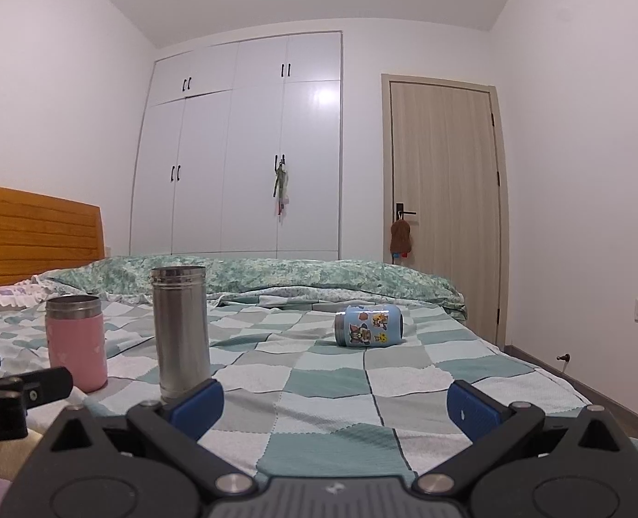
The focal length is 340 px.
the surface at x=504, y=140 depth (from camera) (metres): 2.26
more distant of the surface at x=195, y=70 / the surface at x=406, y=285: surface at x=195, y=70
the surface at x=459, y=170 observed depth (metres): 2.29
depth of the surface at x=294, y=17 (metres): 2.45
